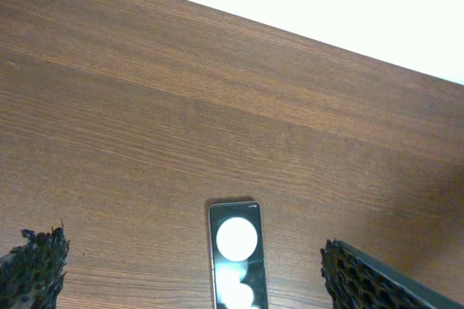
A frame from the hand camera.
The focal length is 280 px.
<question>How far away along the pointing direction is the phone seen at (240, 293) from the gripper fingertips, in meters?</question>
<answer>0.175 meters</answer>
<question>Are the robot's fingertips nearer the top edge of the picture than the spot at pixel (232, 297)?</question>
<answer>yes</answer>
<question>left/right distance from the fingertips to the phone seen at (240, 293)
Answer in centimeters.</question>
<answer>5.3 centimeters to the right</answer>
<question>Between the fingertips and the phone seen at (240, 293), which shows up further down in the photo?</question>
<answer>the phone seen at (240, 293)</answer>
